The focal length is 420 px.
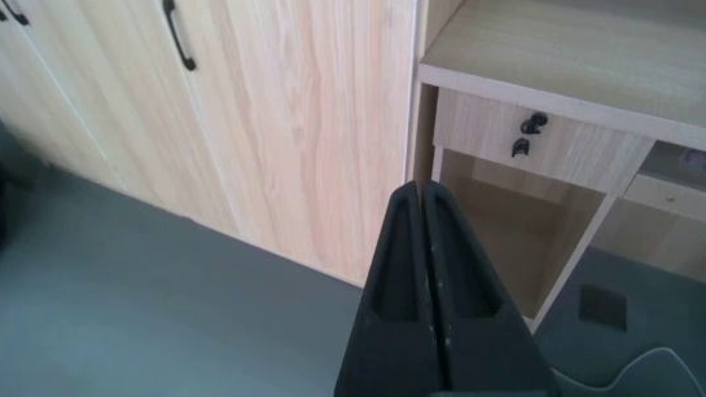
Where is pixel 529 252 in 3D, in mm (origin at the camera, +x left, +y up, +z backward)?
(-411, -127, -963)

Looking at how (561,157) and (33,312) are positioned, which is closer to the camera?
(561,157)

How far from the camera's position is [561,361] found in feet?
3.063

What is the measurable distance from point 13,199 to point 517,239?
1397 millimetres

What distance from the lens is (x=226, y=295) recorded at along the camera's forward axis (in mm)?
1048

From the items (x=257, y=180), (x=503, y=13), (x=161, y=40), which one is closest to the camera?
(x=503, y=13)

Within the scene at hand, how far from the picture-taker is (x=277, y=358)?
3.090ft

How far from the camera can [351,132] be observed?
68.7 cm

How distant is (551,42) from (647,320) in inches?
30.70

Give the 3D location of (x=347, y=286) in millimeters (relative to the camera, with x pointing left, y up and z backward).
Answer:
(9, -218, -1046)

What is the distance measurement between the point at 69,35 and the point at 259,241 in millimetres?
543

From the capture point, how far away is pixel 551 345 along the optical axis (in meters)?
0.957

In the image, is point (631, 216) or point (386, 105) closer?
point (386, 105)

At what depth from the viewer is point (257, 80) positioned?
2.273 ft

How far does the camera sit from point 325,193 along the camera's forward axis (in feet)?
2.667

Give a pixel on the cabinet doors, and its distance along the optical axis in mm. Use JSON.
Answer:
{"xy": [286, 115], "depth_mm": 719}

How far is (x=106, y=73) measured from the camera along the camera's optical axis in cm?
83.8

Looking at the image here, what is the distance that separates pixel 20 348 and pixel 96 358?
0.596ft
